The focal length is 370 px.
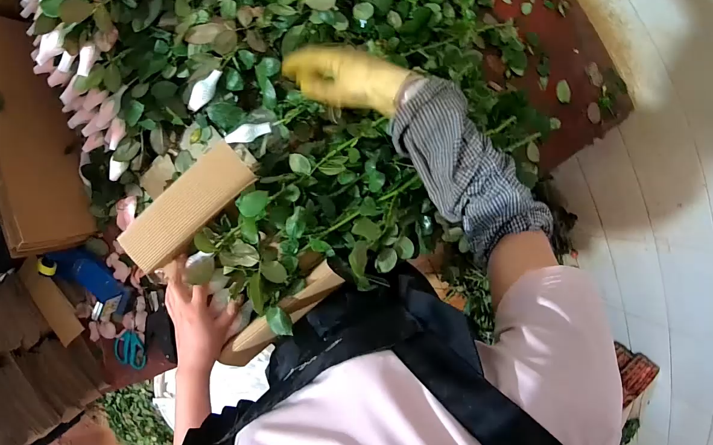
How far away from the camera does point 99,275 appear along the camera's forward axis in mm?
614

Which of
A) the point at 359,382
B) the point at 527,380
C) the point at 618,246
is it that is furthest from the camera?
the point at 618,246

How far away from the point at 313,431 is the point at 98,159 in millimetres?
673

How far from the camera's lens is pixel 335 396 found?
266 millimetres

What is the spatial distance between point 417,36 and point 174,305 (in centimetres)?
63.6

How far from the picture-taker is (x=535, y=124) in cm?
62.9

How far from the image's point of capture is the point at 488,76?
67.0 cm

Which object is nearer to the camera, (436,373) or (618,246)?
(436,373)

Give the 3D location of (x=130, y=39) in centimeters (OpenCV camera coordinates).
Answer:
(-35.8, -29.1, 46.1)

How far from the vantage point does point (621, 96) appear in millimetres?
719

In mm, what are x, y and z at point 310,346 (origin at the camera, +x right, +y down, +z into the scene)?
(-57, 163, 465)

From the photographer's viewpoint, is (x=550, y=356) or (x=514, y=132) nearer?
(x=550, y=356)

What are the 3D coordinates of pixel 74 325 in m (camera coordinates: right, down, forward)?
(-0.533, 0.218, 0.545)

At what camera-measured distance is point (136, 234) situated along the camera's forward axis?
44.9cm

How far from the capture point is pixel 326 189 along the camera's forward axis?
1.763 feet

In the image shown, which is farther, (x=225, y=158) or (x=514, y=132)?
(x=514, y=132)

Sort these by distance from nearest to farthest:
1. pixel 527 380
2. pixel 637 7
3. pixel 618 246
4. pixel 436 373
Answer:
1. pixel 527 380
2. pixel 436 373
3. pixel 637 7
4. pixel 618 246

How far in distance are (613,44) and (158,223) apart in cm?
105.1

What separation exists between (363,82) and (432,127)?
0.299 ft

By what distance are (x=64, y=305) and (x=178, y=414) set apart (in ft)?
1.150

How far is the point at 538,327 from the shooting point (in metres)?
0.230

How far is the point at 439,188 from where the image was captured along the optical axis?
16.72 inches

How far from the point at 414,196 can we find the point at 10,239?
67.0 centimetres
